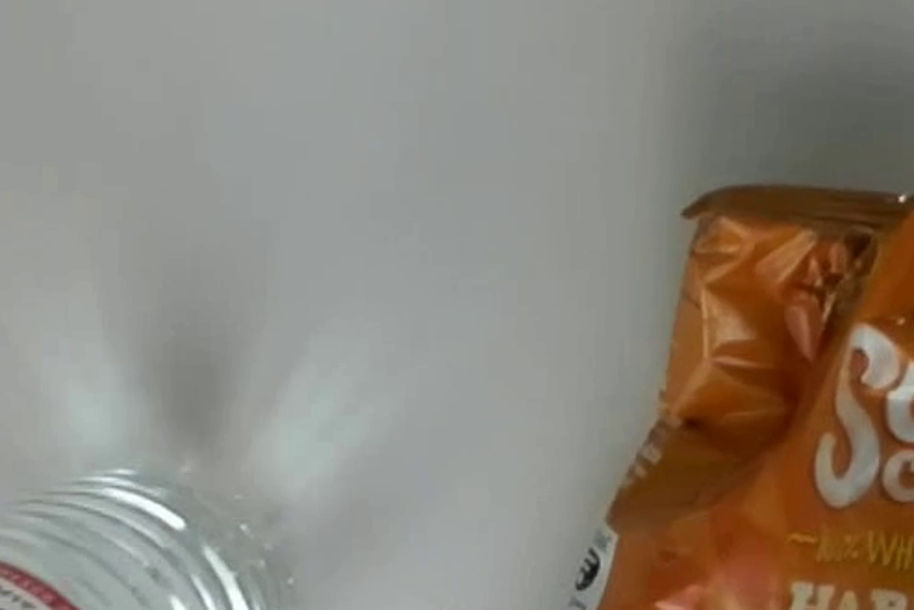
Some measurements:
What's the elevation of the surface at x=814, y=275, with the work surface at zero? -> Its height is 2.0 centimetres.
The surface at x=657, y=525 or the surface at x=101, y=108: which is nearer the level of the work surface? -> It's the surface at x=101, y=108.
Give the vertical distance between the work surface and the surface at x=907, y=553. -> It's 3.1 centimetres up.
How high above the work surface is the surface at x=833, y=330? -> Its height is 2.4 centimetres.
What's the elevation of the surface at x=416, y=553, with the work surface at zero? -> It's 0.0 centimetres up.
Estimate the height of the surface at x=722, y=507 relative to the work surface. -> It's 2.8 centimetres up.
